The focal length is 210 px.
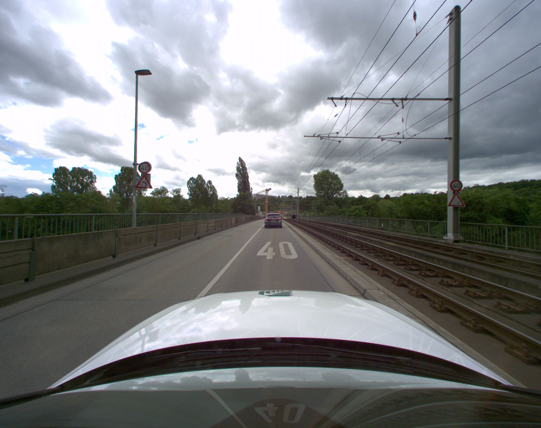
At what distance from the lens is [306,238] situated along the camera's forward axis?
10.8 meters

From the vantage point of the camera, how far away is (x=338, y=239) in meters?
11.9

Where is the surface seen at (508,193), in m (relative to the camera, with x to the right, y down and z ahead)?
(80.08, -6.88, 68.70)

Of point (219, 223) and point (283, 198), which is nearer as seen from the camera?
point (219, 223)

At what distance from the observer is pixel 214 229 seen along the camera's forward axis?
16.3 m

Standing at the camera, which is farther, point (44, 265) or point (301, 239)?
point (301, 239)

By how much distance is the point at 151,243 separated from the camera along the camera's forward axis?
315 inches

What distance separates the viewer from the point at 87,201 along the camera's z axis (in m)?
79.5

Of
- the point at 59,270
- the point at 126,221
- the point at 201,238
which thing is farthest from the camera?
the point at 201,238

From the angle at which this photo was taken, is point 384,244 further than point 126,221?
No

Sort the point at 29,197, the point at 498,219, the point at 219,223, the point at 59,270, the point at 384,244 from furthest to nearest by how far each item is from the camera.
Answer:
the point at 29,197 > the point at 498,219 > the point at 219,223 > the point at 384,244 > the point at 59,270

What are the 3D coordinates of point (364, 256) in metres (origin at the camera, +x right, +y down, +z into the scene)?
(3.17, 1.40, 6.93)

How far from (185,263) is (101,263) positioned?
2022 mm

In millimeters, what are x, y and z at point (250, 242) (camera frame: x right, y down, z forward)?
(-1044, 1434, 10576)

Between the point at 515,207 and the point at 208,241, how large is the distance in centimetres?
10143

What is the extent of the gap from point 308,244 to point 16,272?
339 inches

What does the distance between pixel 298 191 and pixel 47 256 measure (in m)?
77.2

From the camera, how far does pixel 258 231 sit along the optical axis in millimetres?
17083

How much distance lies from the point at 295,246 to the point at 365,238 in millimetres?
4584

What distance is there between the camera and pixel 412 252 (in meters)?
7.38

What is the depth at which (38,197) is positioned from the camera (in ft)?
257

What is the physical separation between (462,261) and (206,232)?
42.8 ft

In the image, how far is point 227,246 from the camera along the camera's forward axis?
30.9ft
